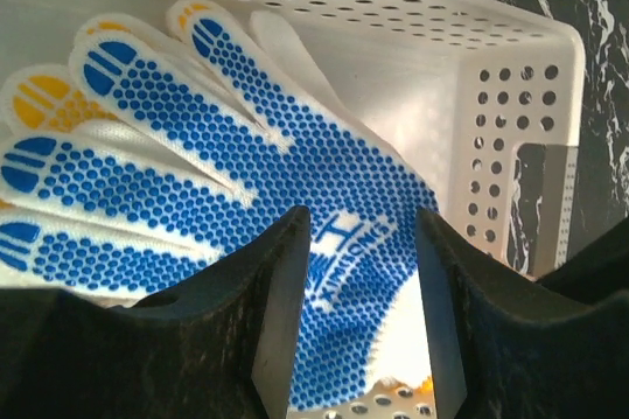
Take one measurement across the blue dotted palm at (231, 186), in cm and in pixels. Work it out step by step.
True size ≈ 16.8 cm
Edge pixels: (71, 56), (385, 312)
Size in the image = sqrt((385 - 71)^2 + (312 - 56)^2) = 405 px
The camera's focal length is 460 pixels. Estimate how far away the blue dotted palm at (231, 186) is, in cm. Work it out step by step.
Distance from the camera = focal length * true size / size in the image = 460 * 16.8 / 405 = 19.1 cm
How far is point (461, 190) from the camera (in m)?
0.313
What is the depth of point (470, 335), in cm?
7.0
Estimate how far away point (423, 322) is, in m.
0.235
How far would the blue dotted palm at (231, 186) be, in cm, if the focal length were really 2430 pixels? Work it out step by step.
Distance from the camera = focal length * true size / size in the image = 2430 * 16.8 / 405 = 100.8 cm
